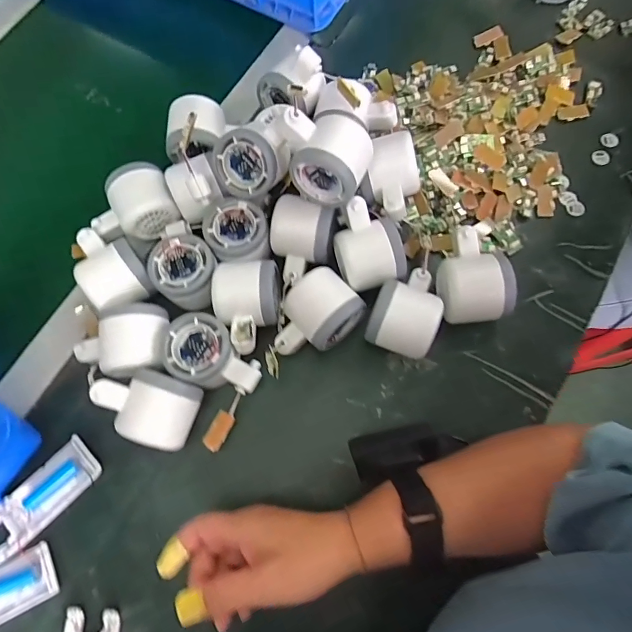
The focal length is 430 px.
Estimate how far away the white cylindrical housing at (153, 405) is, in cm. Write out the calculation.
Opposite edges: (90, 384), (193, 425)
True size ≈ 9.5 cm
Size in pixels = √((193 - 90)² + (425 - 384)²) = 111 px
Depth = focal length × true size / size in pixels = 430 × 9.5 / 111 = 36.8 cm
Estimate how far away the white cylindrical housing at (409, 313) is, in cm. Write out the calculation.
Opposite edges: (426, 271), (393, 353)
True size ≈ 7.9 cm
Size in pixels = √((426 - 393)² + (353 - 271)²) = 88 px
Depth = focal length × true size / size in pixels = 430 × 7.9 / 88 = 38.6 cm
